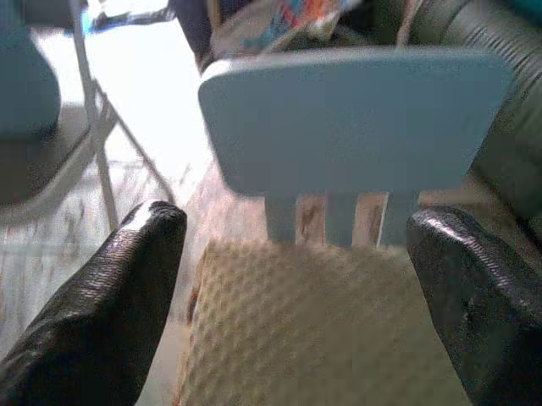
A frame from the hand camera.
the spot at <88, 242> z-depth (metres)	1.03
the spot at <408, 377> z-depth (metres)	0.38
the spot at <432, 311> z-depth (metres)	0.09
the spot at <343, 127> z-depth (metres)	0.43
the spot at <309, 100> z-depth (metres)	0.41
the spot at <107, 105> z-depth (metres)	0.76
